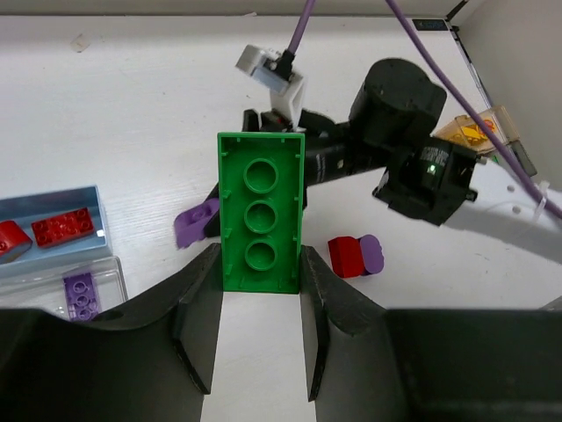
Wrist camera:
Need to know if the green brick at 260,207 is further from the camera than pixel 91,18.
no
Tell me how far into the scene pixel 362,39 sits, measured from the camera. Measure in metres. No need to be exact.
0.73 metres
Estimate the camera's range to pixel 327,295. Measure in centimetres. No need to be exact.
9 centimetres
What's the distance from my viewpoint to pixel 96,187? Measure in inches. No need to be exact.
16 inches
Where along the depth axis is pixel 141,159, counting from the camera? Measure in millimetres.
498 millimetres
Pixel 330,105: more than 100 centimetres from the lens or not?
no
